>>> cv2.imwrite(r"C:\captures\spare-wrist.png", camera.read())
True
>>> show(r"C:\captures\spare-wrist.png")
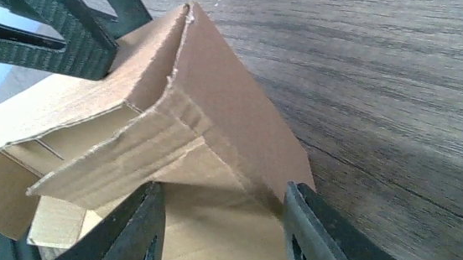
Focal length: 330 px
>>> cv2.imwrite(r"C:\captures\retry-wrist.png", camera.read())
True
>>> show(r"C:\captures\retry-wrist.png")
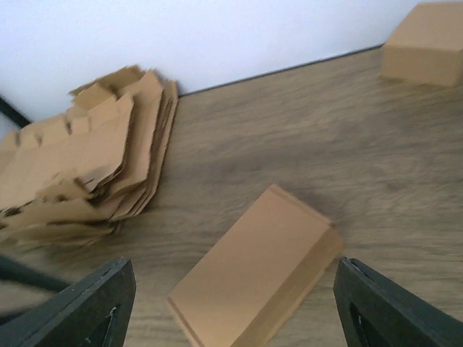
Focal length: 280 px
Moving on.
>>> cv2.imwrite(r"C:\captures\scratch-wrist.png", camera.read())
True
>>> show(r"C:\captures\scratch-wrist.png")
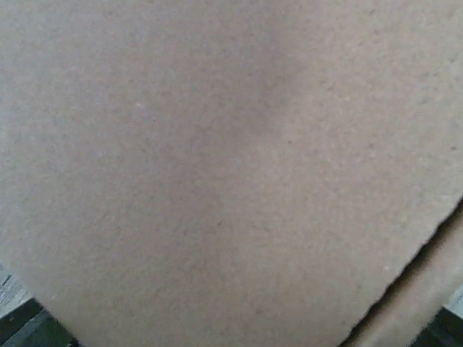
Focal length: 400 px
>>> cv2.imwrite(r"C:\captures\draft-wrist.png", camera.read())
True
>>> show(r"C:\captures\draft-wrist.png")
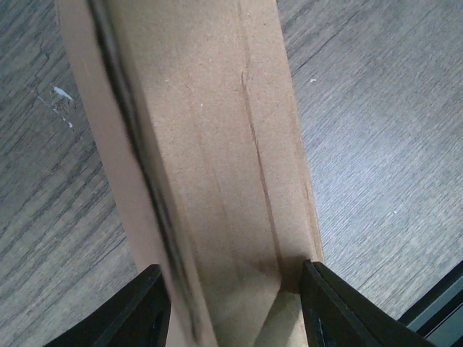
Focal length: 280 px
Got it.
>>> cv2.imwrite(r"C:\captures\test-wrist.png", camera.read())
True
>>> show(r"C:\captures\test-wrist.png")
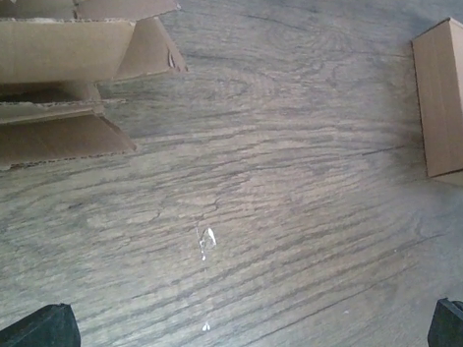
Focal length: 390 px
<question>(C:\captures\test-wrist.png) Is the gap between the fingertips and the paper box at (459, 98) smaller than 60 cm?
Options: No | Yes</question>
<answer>Yes</answer>
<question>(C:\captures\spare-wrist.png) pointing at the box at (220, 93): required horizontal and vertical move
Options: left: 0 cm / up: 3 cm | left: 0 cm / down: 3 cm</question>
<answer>left: 0 cm / up: 3 cm</answer>
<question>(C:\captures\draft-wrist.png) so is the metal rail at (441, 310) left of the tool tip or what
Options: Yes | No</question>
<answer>No</answer>
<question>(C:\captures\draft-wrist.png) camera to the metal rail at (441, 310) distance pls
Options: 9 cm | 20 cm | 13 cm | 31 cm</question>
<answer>20 cm</answer>
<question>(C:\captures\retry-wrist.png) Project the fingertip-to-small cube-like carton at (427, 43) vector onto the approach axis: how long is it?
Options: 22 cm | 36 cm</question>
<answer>36 cm</answer>
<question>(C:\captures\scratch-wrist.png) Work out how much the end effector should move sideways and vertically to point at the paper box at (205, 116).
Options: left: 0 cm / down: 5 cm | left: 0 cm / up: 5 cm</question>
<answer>left: 0 cm / up: 5 cm</answer>
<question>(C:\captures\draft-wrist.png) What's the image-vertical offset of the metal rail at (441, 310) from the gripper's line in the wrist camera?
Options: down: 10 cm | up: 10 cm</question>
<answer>down: 10 cm</answer>
